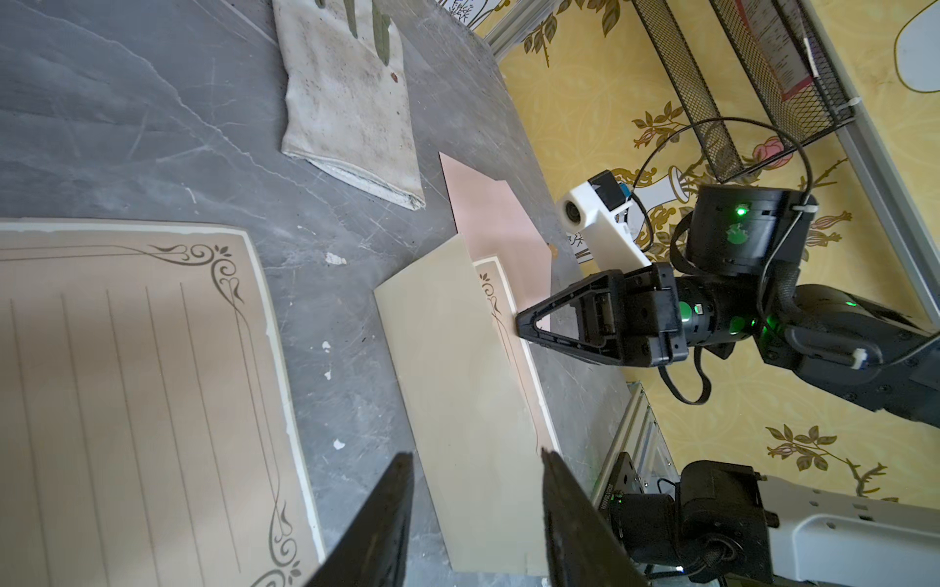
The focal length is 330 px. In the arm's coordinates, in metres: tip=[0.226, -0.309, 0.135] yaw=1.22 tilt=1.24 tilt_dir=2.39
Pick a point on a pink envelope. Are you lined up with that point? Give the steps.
Pink envelope: at (488, 214)
Where the gripper would land if it went straight down: (285, 490)
Gap right in the picture ≈ 0.160 m
Gap up in the picture ≈ 0.294 m
Picture right, in the arm's axes = (cos(yaw), sin(yaw)) = (cos(1.22), sin(1.22)) = (0.344, 0.939)
Picture up, in the arm's axes = (-sin(yaw), cos(yaw)) = (-0.939, 0.344)
Move = gap right × picture right + gap up × picture up = 0.160 × (0.344, 0.939) + 0.294 × (-0.939, 0.344) = (-0.221, 0.251) m
Goal = tip + move = (0.226, -0.309) + (-0.221, 0.251) = (0.005, -0.058) m
Length of the move = √((-0.221)² + 0.251²) = 0.334 m
Lined up (within 0.02 m)? 0.334 ≥ 0.02, so no
